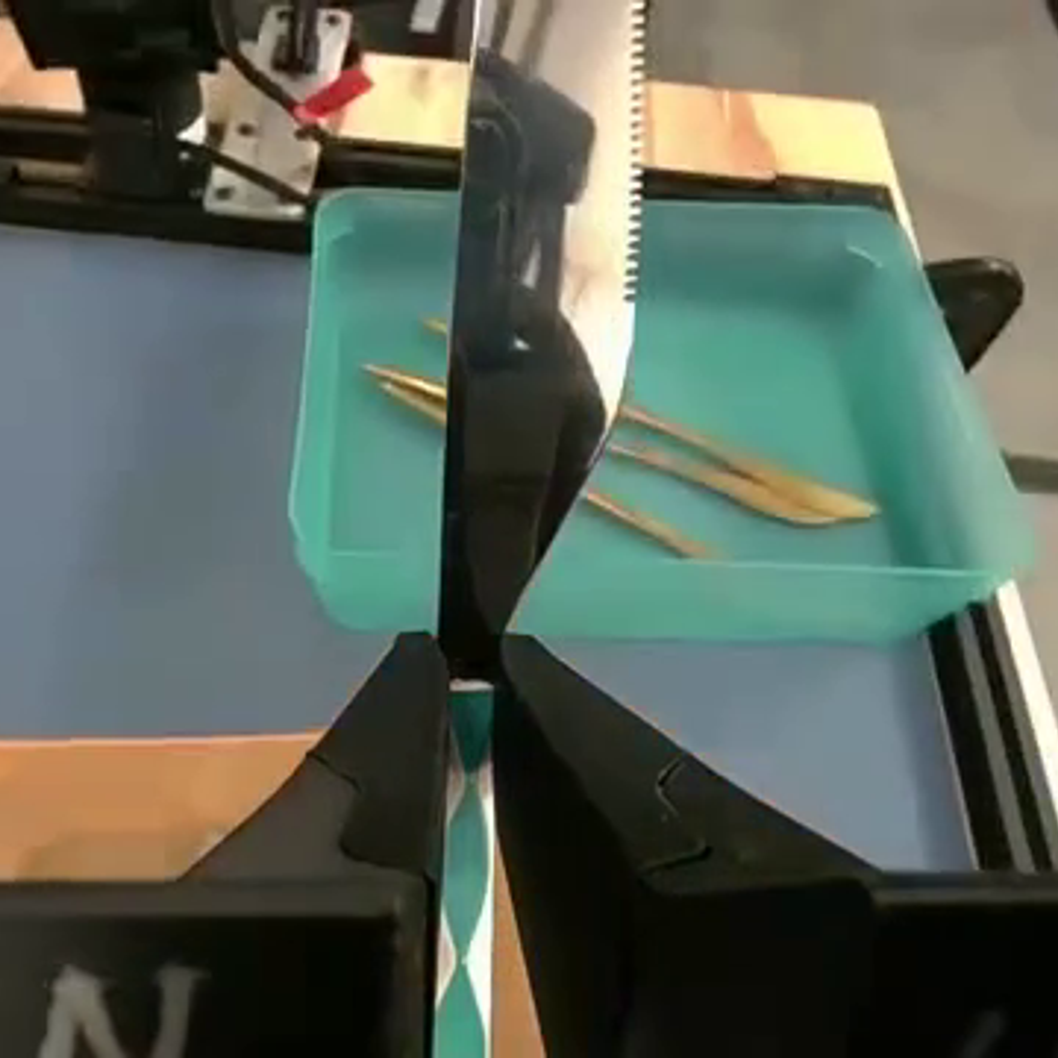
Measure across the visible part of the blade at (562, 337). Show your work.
True size ≈ 1.8 cm
Edges: (450, 331), (629, 342)
Apparent size = √((629 − 450)² + (342 − 331)²) = 179 px
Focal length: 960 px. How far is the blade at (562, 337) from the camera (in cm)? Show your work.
Depth = focal length × true size / apparent size = 960 × 1.8 / 179 = 9.7 cm
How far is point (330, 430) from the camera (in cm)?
40.5
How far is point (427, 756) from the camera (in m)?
0.076
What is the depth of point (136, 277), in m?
0.487
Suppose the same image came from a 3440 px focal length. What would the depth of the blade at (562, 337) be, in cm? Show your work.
Depth = focal length × true size / apparent size = 3440 × 1.8 / 179 = 34.6 cm
